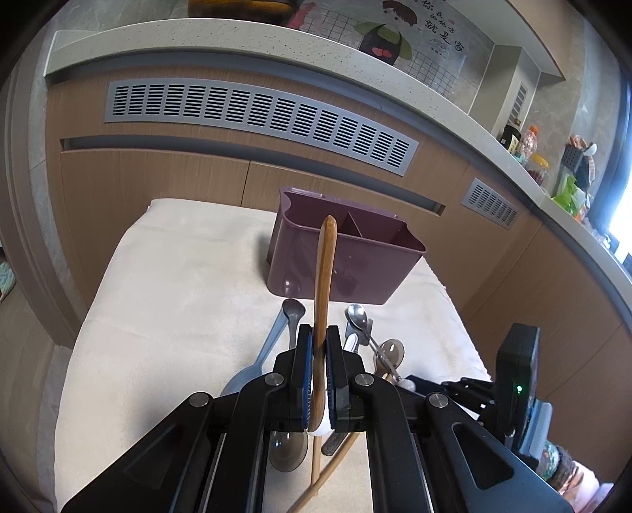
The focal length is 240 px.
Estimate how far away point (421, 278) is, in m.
0.424
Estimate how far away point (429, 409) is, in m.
0.059
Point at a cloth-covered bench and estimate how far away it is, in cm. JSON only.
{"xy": [165, 315], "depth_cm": 21.8}
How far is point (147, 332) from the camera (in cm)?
19.4
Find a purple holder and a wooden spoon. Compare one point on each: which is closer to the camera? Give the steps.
Purple holder: pixel (347, 268), depth ≈ 28.0 cm
Wooden spoon: pixel (324, 276), depth ≈ 10.3 cm
Compare the depths: 10.3 < 28.0
Answer: wooden spoon
